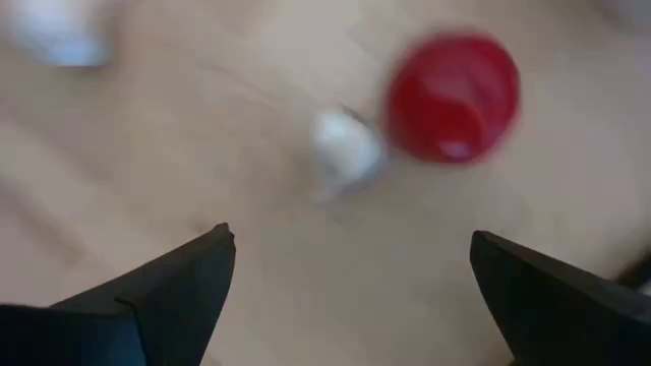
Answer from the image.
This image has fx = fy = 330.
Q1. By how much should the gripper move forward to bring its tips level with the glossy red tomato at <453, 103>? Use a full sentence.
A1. The approach depth from the fingertips to the glossy red tomato at <453, 103> is about 6.0 centimeters.

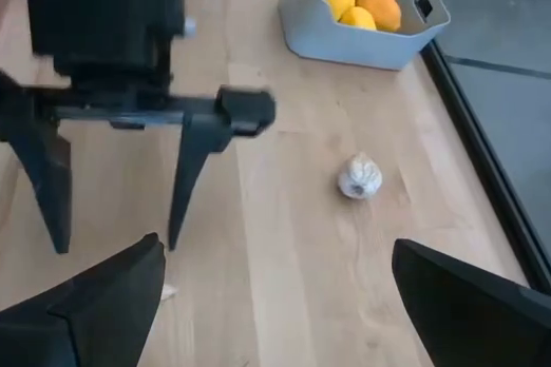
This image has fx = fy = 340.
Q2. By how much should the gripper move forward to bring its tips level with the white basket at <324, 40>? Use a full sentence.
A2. The approach depth from the fingertips to the white basket at <324, 40> is about 35.9 centimeters.

